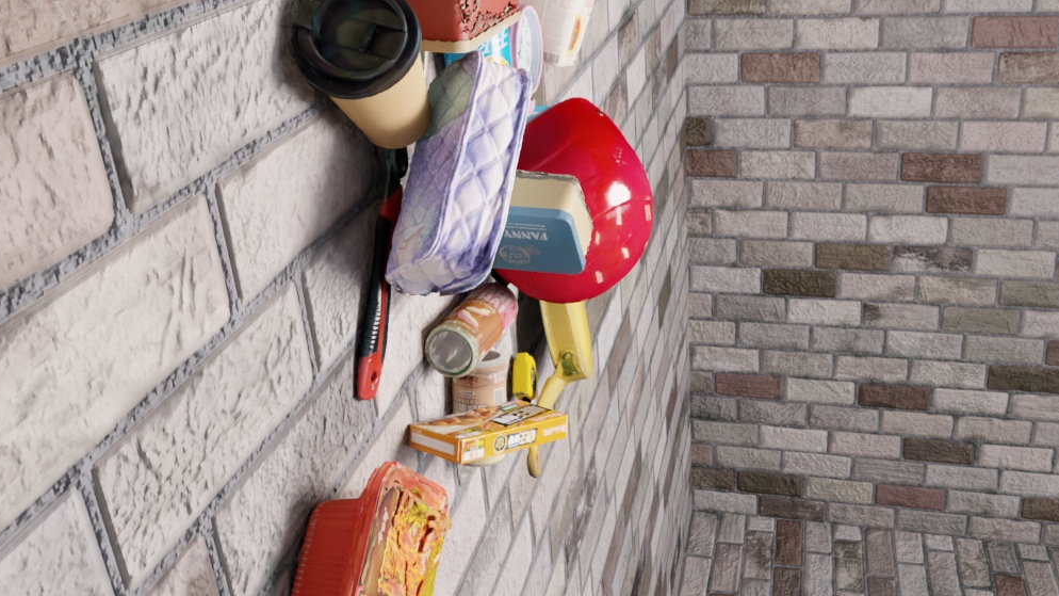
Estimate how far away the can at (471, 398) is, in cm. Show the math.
Endpoints: (491, 349), (484, 466)
Actual size ≈ 12.6 cm
Size in the image = √((491 - 484)² + (466 - 349)²) = 117 px
Focal length ≈ 980 px
Distance = focal length · actual size / size in the image = 980 · 12.6 / 117 = 105.5 cm
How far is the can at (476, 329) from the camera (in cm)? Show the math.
Endpoints: (433, 368), (511, 291)
Actual size ≈ 11.6 cm
Size in the image = √((511 - 433)² + (368 - 291)²) = 110 px
Distance = focal length · actual size / size in the image = 980 · 11.6 / 110 = 103.3 cm
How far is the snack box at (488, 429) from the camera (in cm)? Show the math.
Endpoints: (413, 447), (566, 414)
Actual size ≈ 15.6 cm
Size in the image = √((566 - 413)² + (447 - 414)²) = 157 px
Distance = focal length · actual size / size in the image = 980 · 15.6 / 157 = 97.4 cm
